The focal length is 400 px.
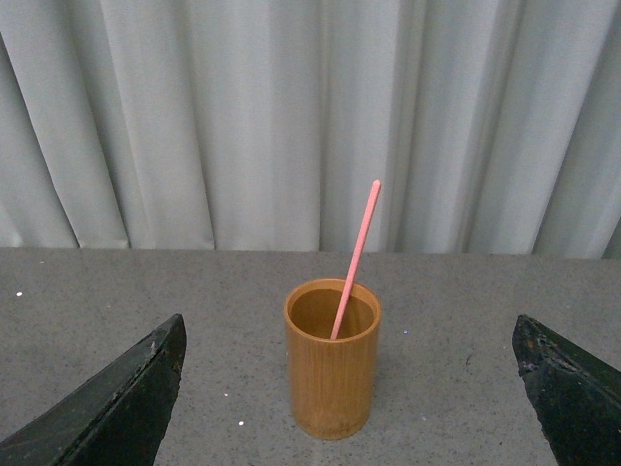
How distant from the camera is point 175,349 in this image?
0.301 feet

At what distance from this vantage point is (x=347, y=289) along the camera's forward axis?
0.358m

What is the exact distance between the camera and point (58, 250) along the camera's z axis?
644 millimetres

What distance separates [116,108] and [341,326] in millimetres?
434

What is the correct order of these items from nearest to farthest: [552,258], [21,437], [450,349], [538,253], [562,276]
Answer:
[21,437] → [450,349] → [562,276] → [552,258] → [538,253]

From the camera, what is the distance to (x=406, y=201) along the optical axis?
66.2cm

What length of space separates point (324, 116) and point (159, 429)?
53.4cm

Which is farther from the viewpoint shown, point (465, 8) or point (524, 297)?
point (524, 297)

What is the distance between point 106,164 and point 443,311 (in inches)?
20.82

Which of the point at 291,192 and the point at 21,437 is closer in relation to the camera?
the point at 21,437

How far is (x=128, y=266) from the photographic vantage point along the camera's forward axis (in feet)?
1.992

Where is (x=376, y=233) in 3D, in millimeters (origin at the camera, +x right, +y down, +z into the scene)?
(107, 1, 646)

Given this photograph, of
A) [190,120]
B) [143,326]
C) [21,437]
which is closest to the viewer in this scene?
[21,437]

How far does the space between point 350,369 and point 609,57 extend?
556 millimetres

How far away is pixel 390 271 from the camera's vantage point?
1.984 ft

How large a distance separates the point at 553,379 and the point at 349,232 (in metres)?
0.582

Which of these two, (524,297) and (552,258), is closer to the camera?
(524,297)

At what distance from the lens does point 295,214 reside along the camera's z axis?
61.5cm

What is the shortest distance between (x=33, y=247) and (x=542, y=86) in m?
0.819

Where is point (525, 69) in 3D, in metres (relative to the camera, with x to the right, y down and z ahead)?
(0.301, -0.229, 0.554)

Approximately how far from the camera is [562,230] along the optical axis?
67.8 centimetres

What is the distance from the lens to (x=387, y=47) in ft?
1.646

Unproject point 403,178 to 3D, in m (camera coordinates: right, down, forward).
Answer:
(0.148, -0.087, 0.634)
